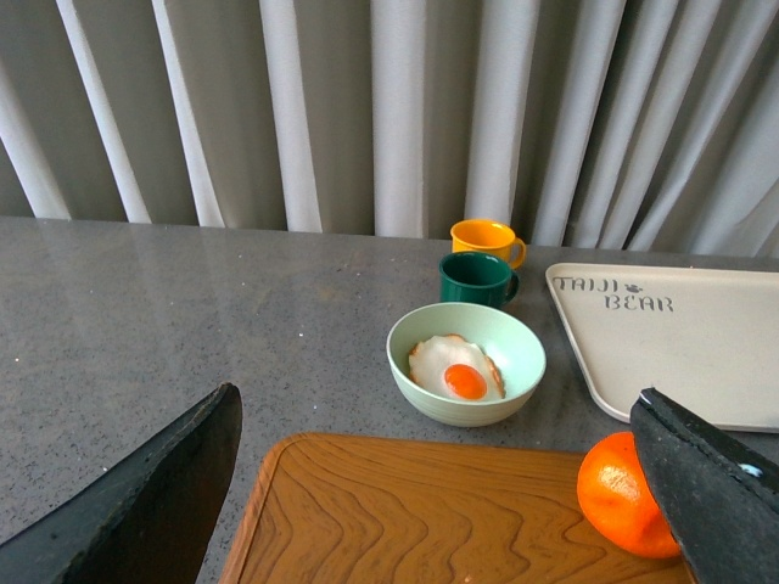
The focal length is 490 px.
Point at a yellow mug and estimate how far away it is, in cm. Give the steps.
Pixel: (488, 236)
Opposite edges: (450, 229), (526, 251)
Apparent size = sqrt((526 - 450)**2 + (251 - 229)**2) = 79 px
Real size ~ 9.6 cm
Distance = focal length * real size / apparent size = 490 * 9.6 / 79 = 59.5 cm
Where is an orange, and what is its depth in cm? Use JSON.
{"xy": [617, 504], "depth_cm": 28.2}
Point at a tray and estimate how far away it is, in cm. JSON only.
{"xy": [690, 333], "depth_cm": 51.7}
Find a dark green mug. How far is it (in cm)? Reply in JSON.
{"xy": [475, 267], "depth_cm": 52.6}
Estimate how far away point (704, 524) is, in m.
0.079
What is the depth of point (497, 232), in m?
0.604
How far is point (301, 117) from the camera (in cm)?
60.7
